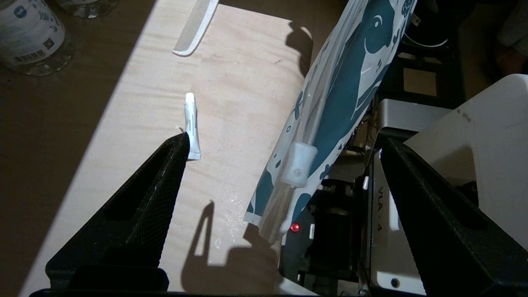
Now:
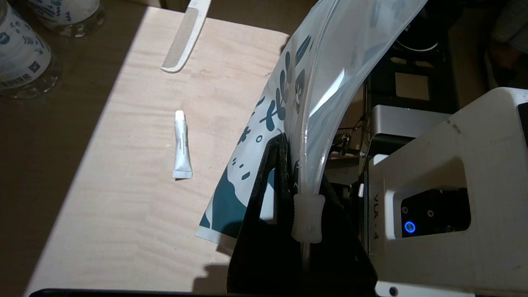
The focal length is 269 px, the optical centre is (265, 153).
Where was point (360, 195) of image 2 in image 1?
[365, 188]
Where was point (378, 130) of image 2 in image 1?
[384, 124]
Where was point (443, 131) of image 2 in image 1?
[452, 120]
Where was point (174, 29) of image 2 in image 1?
[186, 14]
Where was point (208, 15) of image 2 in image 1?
[220, 2]
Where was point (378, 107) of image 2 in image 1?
[385, 101]
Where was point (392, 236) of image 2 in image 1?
[395, 227]
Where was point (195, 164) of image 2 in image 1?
[203, 146]
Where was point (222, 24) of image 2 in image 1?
[234, 11]
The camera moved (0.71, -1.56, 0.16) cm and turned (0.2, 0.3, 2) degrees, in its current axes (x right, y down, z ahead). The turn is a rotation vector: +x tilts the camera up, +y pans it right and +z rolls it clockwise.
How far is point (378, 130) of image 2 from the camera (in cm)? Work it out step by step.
Match in image 1: (384, 124)
Lens distortion: small
With the camera's turn undone = (384, 124) rotated by (-0.2, -0.3, -2) degrees = (381, 121)
Parallax in y = 121 - 130 = -9 px, too small to triangulate
Depth by eye ≈ 41.6 cm
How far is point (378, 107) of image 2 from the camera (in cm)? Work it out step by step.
Match in image 1: (385, 101)
Lens distortion: small
With the camera's turn undone = (385, 101) rotated by (-0.2, -0.3, -2) degrees = (381, 98)
Parallax in y = 98 - 107 = -9 px, too small to triangulate
Depth by eye ≈ 43.0 cm
